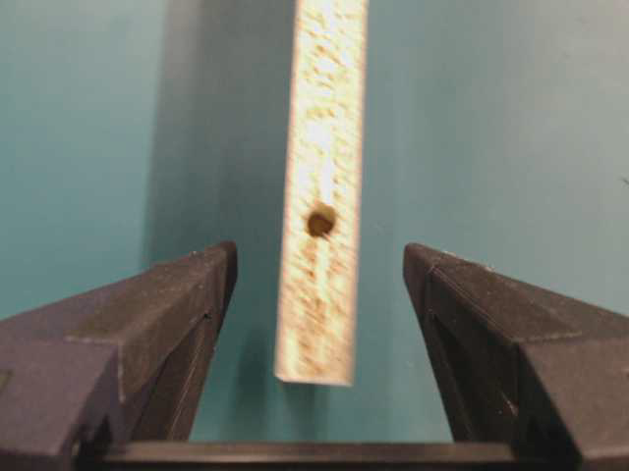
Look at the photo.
Please report the distance between the lens and the spot at <457, 203>. Use centimetres. Roughly is fine. Just the number.
18
Give me the depth of the spot at <368, 180>. Use centimetres. Roughly is fine. Just the number.
18
Depth of the spot at <169, 129> from the viewer in centimetres? Roughly is fine. Just the number.
17
Is the spot at <195, 170> more than 20 cm from where the picture was taken?
No.
How much distance separates the camera from the spot at <52, 69> in centimetres? Roughly is fine. Just the number.
17
Where along the depth axis is the spot at <463, 452>, counting from the camera in centimetres? Roughly is fine. Just the number.
7
Give me the depth of the spot at <276, 431>. Use centimetres. Roughly is fine. Just the number.
17
How far is the spot at <195, 170> away from the spot at <52, 69> in centimetres? Roughly is fine. Just the number.
5
